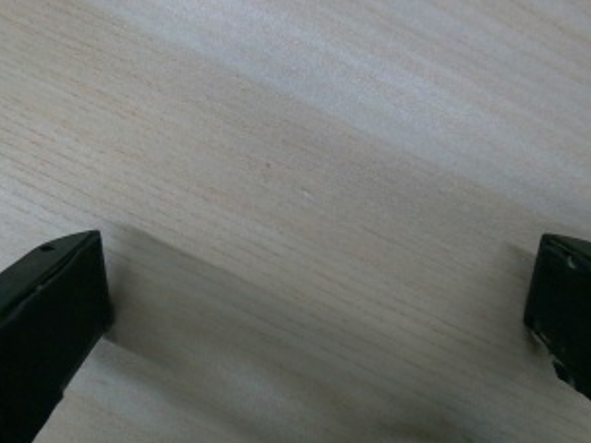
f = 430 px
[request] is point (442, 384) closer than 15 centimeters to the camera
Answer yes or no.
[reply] yes
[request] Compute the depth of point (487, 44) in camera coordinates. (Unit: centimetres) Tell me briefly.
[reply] The photo places point (487, 44) at a depth of 9.8 centimeters.
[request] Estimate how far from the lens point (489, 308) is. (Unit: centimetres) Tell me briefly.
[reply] The camera is separated from point (489, 308) by 9.5 centimeters.
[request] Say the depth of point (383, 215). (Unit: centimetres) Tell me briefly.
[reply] The photo places point (383, 215) at a depth of 9.5 centimeters.
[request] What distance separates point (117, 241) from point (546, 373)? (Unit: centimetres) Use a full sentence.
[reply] Taking depth into account, point (117, 241) and point (546, 373) are 9.9 centimeters apart.
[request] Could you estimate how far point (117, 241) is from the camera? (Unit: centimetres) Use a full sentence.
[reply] As far as I can tell, point (117, 241) is 9.2 centimeters from the camera.
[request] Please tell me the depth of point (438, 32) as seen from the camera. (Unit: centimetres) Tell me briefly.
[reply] The range from the camera to point (438, 32) is 9.7 centimeters.
